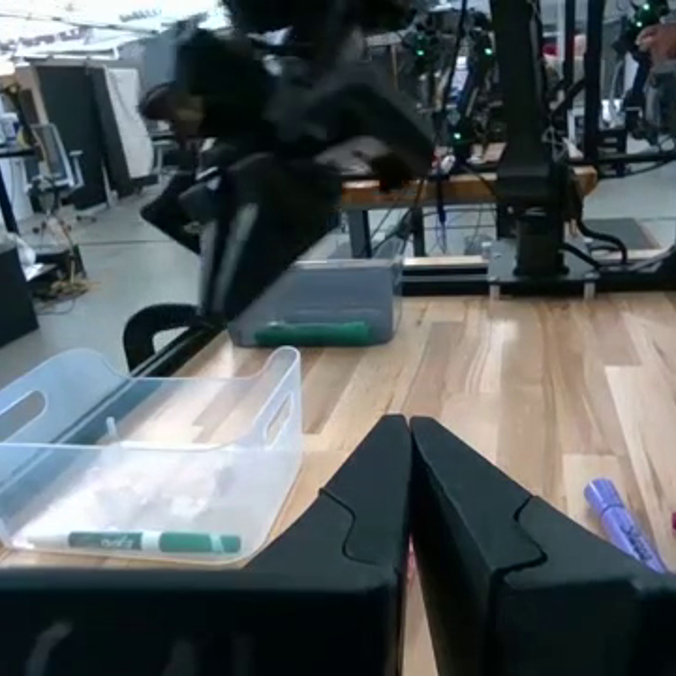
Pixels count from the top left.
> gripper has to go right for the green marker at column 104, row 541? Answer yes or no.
no
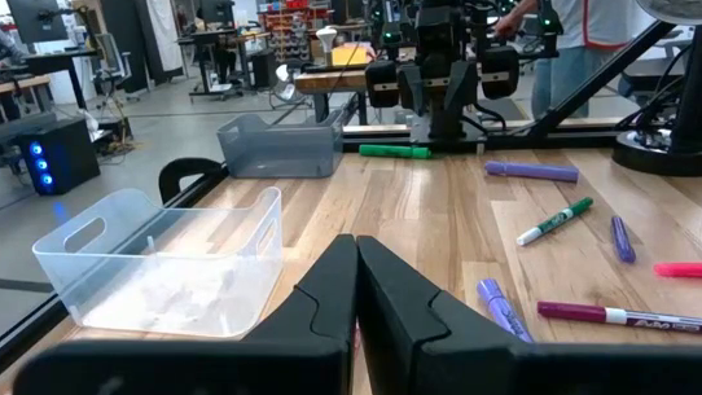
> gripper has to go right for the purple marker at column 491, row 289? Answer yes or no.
yes
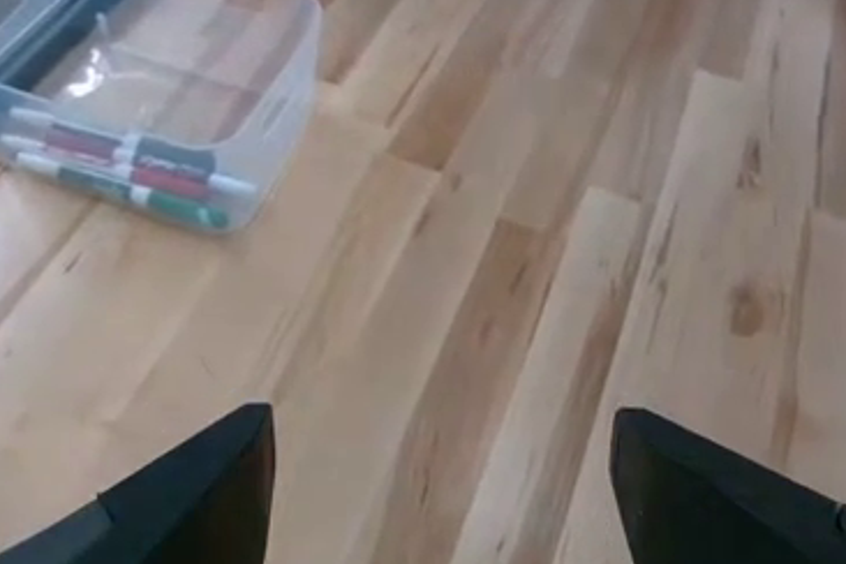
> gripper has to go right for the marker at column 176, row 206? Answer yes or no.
no
